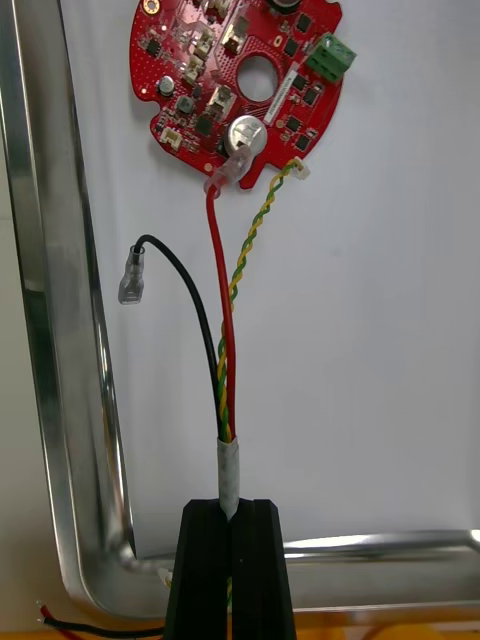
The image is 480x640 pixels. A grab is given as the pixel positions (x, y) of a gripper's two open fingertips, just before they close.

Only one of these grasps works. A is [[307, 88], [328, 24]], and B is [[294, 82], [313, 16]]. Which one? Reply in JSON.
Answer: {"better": "A", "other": "slips"}

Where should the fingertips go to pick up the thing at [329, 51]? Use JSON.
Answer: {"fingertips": [[307, 97], [346, 23]]}

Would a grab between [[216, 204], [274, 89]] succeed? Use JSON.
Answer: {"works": true}

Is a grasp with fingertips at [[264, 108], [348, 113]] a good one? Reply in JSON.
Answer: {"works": false, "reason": "misses"}

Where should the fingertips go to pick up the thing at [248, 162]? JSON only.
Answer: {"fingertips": [[195, 147], [282, 151]]}

